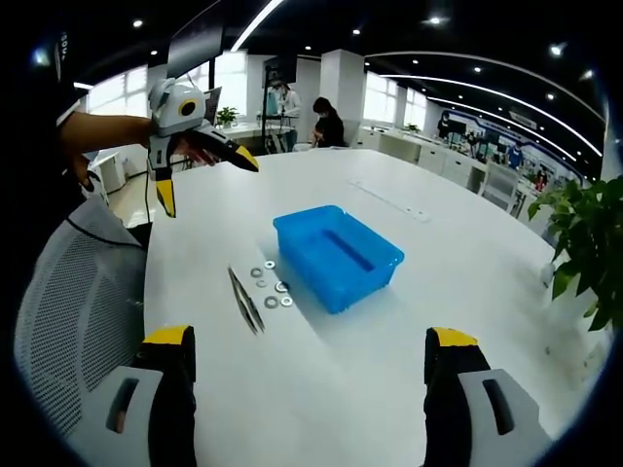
the depth at the spot at pixel (x=392, y=89)?
[A] 433.4 centimetres [B] 108.1 centimetres [C] 216.4 centimetres
Answer: A
Let me know the depth of the washers at (x=280, y=287).
[A] 27.0 centimetres [B] 80.2 centimetres [C] 38.8 centimetres [D] 55.8 centimetres
Answer: A
Depth reading at the spot at pixel (x=180, y=226)?
[A] 19.1 centimetres [B] 37.7 centimetres
Answer: B
Checking: how far is the blue container at (x=338, y=256) from my camera right now?
[A] 32.7 centimetres [B] 69.1 centimetres
Answer: A
Tell which is farther away: the spot at pixel (x=160, y=163) or the spot at pixel (x=281, y=68).
[A] the spot at pixel (x=160, y=163) [B] the spot at pixel (x=281, y=68)
Answer: B
depth from camera for the spot at pixel (x=235, y=178)
[A] 62.5 centimetres [B] 117.7 centimetres
Answer: A
i need the depth for the spot at pixel (x=152, y=316)
[A] 11.5 centimetres [B] 19.8 centimetres [C] 3.9 centimetres [D] 6.7 centimetres
Answer: B
How far off is the spot at pixel (x=238, y=98) from whoever took this picture?
[A] 189.7 centimetres [B] 69.4 centimetres [C] 114.7 centimetres [D] 313.6 centimetres
Answer: D
